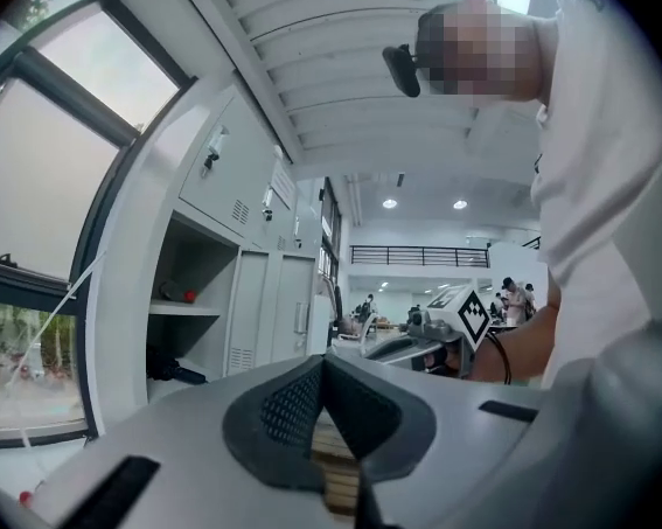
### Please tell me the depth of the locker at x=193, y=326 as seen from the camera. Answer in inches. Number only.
20.5

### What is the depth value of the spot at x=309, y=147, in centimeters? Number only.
190.2

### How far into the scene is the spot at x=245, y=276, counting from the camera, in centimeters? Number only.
53.2

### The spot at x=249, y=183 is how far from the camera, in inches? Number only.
22.0

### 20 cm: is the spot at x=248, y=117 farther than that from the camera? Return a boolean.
True

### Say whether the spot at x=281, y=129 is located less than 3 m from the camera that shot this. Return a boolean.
True

